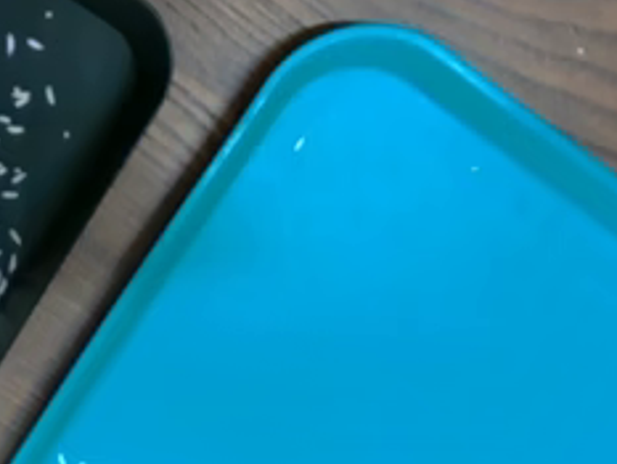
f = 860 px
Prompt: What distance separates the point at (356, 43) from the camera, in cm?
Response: It's roughly 32.4 cm from the lens.

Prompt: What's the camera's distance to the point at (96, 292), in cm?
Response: I'd say 32.8 cm.

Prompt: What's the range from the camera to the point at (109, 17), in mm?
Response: Roughly 308 mm from the viewpoint.

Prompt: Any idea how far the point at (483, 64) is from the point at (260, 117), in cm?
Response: Around 9.3 cm, point to point.

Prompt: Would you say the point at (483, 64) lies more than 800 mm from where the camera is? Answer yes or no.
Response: No

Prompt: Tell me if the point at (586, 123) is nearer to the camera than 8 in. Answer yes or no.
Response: No

